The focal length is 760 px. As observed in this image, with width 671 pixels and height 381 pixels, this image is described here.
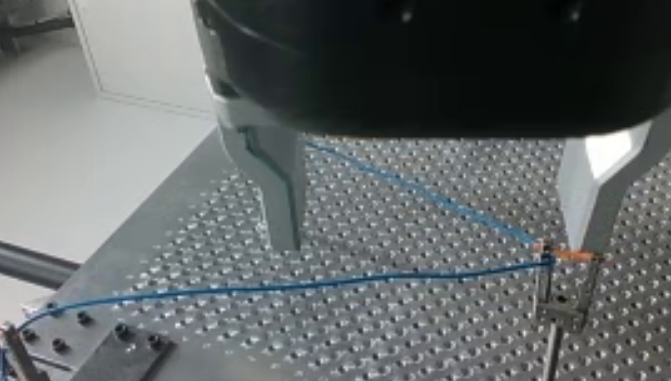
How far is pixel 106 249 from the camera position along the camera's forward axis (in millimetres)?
706

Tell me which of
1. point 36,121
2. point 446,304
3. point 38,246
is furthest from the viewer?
point 36,121

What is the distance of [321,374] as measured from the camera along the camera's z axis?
0.579m

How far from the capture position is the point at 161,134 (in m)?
2.114

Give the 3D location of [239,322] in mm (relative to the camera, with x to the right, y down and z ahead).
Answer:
(-78, 107, 626)

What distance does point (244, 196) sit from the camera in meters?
0.754

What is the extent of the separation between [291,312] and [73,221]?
53.84 inches

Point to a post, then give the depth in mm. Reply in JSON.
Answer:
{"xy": [552, 369], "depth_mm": 500}

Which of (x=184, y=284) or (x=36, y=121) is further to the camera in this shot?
(x=36, y=121)

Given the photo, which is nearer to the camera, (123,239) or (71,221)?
(123,239)

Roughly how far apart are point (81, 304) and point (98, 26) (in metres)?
1.601

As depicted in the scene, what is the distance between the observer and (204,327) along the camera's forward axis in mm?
625

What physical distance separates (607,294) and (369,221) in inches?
8.71

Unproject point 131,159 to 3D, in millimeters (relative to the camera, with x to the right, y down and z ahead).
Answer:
(-535, -83, 2037)

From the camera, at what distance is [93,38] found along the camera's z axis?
211.8 centimetres

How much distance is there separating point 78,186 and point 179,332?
1.443 m

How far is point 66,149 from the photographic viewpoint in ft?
6.862

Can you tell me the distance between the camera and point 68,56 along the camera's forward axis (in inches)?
97.56
